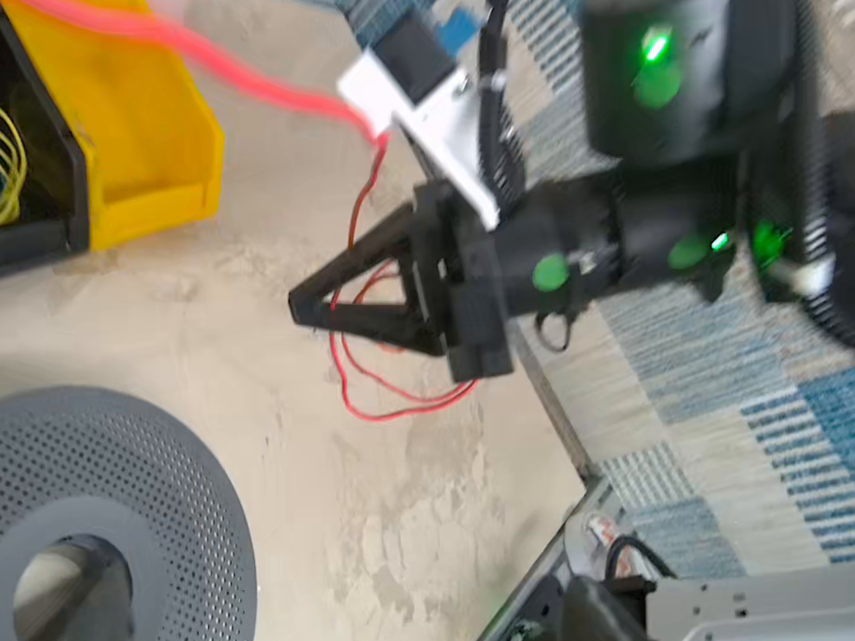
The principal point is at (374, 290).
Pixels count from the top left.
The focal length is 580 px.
Using the camera's axis convention (x right, y up, z backward), give the vector in mm that goes from the gripper's fingertips to the grey perforated spool. -> (-152, -39, -203)
